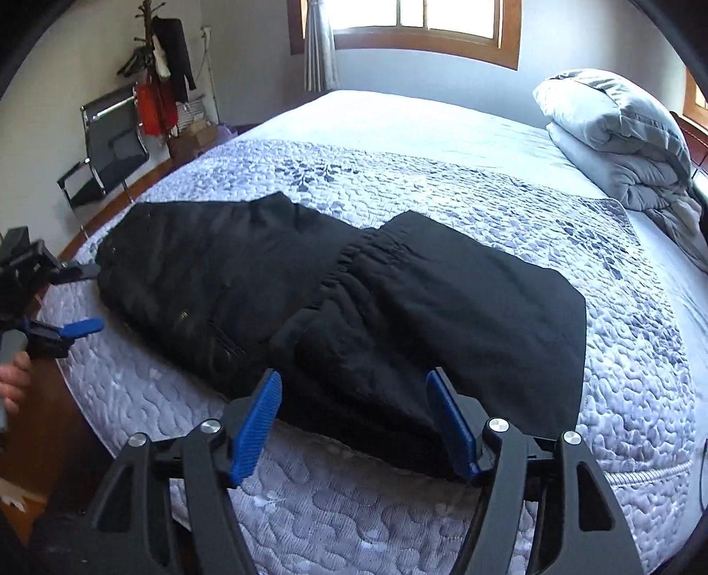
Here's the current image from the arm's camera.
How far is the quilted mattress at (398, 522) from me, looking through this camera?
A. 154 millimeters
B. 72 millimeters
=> A
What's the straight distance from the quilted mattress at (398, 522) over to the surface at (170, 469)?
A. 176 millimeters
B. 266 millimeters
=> A
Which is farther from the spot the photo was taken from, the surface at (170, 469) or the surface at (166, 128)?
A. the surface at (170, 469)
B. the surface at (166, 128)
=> B
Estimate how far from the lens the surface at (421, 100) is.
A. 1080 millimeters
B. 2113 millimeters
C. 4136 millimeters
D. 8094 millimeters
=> A
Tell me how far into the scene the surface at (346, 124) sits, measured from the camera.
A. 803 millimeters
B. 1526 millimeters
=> A
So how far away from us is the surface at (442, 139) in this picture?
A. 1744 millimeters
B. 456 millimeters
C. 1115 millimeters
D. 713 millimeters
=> D
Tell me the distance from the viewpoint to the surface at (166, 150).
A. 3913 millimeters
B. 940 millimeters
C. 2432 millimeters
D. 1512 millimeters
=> D
